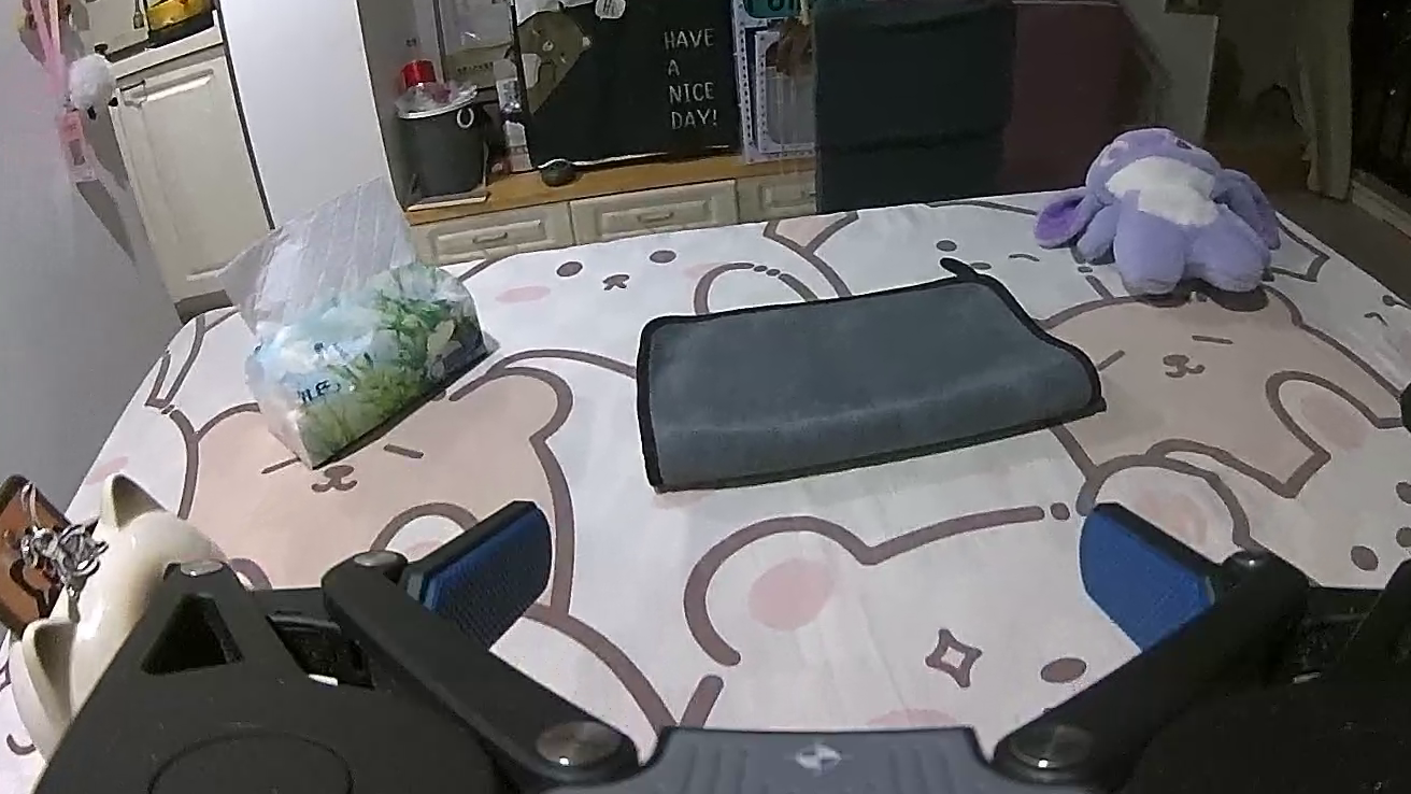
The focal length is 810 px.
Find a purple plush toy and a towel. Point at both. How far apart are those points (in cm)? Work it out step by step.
Purple plush toy: at (1168, 227), depth ~ 63.2 cm
Towel: at (856, 388), depth ~ 53.6 cm
Difference across the image ~ 29.9 cm
Depth difference = 63.2 - 53.6 = 9.6 cm
Straight-line distance = sqrt(difference across the image**2 + depth difference**2) = sqrt(29.9**2 + 9.6**2) = 31.4 cm
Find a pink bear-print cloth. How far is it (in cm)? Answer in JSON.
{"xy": [883, 593], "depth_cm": 40.5}
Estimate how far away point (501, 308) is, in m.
0.662
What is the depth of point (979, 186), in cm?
151.9
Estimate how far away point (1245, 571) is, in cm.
9.1
